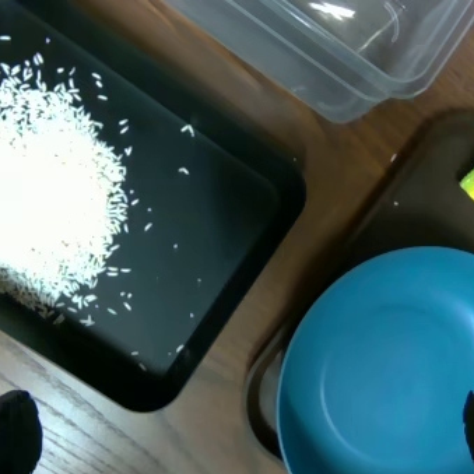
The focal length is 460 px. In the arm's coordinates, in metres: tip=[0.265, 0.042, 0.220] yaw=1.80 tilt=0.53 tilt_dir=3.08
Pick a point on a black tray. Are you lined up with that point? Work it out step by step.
Black tray: at (223, 210)
Going straight down, the gripper lands at: (192, 315)
Gap right in the image ~ 0.021 m
Gap up in the image ~ 0.075 m
Image right, in the arm's axes = (cos(yaw), sin(yaw)) = (cos(1.80), sin(1.80)) = (-0.227, 0.974)
Image up, in the arm's axes = (-sin(yaw), cos(yaw)) = (-0.974, -0.227)
Move = gap right * image right + gap up * image up = 0.021 * (-0.227, 0.974) + 0.075 * (-0.974, -0.227) = (-0.078, 0.003) m
Target = tip + move = (0.265, 0.042) + (-0.078, 0.003) = (0.187, 0.045) m
Distance to move = sqrt((-0.078)**2 + 0.003**2) = 0.078 m
Lined up (within 0.02 m)? 0.078 >= 0.02, so no
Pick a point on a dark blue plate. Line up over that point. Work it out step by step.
Dark blue plate: at (424, 329)
Going straight down, the gripper lands at: (192, 315)
Gap right in the image ~ 0.173 m
Gap up in the image ~ -0.010 m
Image right, in the arm's axes = (cos(yaw), sin(yaw)) = (cos(1.80), sin(1.80)) = (-0.227, 0.974)
Image up, in the arm's axes = (-sin(yaw), cos(yaw)) = (-0.974, -0.227)
Move = gap right * image right + gap up * image up = 0.173 * (-0.227, 0.974) + (-0.010) * (-0.974, -0.227) = (-0.030, 0.171) m
Target = tip + move = (0.265, 0.042) + (-0.030, 0.171) = (0.235, 0.213) m
Distance to move = sqrt((-0.030)**2 + 0.171**2) = 0.174 m
Already lined up (within 0.02 m)? 0.174 >= 0.02, so no
